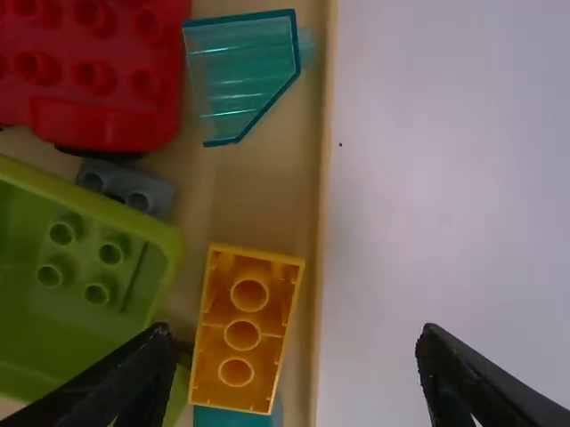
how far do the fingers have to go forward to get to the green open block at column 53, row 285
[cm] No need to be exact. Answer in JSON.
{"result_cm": 3}
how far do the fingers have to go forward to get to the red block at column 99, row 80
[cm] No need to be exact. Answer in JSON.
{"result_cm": 3}
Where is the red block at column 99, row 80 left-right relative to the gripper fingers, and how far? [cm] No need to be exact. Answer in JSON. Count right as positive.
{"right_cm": -5}
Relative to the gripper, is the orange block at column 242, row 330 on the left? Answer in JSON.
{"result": true}
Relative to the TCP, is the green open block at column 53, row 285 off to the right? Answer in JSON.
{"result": false}
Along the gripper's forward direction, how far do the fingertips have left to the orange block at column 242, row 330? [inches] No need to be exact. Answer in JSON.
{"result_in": 1}
